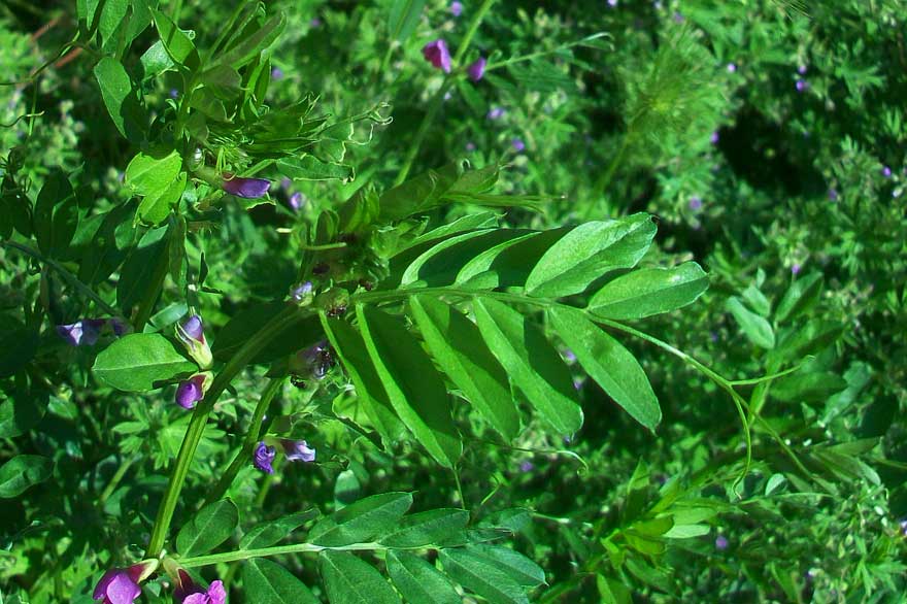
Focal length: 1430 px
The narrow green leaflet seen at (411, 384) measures 0.008 meters across.
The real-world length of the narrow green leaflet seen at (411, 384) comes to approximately 0.028 meters.
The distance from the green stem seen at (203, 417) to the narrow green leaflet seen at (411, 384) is 0.038 meters.
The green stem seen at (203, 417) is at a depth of 0.230 meters.
